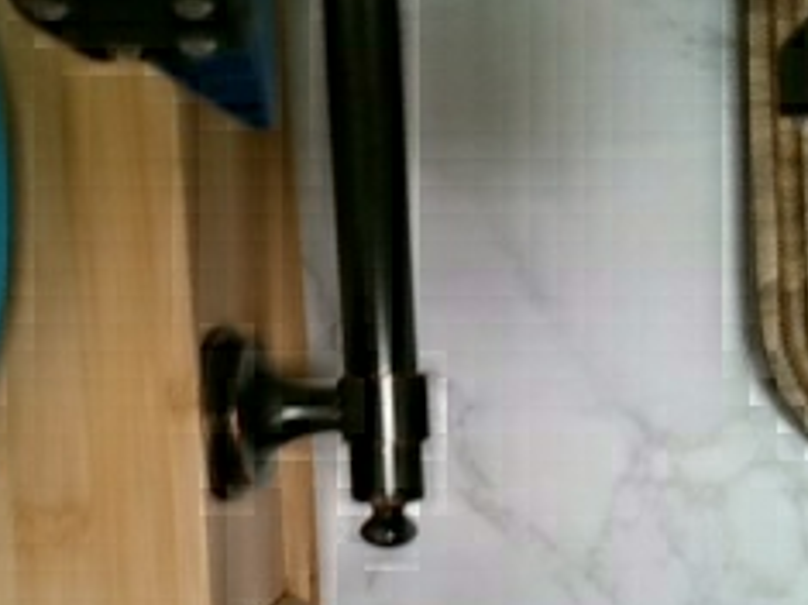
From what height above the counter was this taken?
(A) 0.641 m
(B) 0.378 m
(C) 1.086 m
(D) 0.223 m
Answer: B
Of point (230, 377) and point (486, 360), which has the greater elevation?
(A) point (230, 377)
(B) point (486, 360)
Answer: A
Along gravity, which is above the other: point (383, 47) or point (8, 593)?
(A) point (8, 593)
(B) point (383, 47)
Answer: A
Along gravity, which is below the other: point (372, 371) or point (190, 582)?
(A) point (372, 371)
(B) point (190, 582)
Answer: A
